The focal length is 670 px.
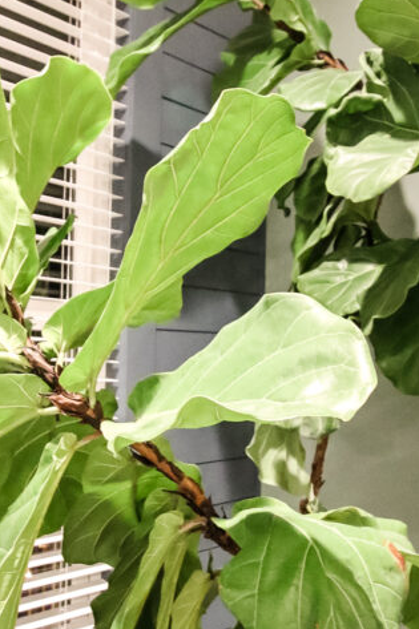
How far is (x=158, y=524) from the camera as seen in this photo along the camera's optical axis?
780 mm

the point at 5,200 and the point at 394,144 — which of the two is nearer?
the point at 5,200

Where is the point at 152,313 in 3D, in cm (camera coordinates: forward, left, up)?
(77, 7, 0)

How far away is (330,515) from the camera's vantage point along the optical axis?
2.66 feet

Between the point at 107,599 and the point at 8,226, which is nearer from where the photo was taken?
the point at 8,226

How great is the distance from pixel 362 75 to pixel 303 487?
0.69 metres

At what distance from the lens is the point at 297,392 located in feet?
1.70

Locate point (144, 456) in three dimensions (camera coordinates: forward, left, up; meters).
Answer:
(0.80, 0.08, -0.17)

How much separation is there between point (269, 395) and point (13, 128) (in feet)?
1.26

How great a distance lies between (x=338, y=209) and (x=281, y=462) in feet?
1.39

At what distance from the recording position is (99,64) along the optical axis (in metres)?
1.53

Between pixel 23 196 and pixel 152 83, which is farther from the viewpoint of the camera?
pixel 152 83

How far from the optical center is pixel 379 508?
1.50 meters

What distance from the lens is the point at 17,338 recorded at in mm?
648

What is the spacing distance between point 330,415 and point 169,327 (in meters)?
1.13

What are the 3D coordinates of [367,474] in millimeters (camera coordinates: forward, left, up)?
(1522, -361, -367)

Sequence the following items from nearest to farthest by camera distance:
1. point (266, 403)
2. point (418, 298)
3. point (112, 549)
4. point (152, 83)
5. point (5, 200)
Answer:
point (266, 403)
point (5, 200)
point (112, 549)
point (418, 298)
point (152, 83)

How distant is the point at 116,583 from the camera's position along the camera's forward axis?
86 centimetres

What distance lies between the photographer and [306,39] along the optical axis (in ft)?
3.88

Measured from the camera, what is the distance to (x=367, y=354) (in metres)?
0.53

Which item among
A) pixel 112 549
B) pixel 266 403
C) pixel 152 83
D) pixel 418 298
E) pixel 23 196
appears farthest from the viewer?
pixel 152 83

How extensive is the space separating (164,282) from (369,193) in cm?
30

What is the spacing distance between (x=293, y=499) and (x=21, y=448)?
1.13m
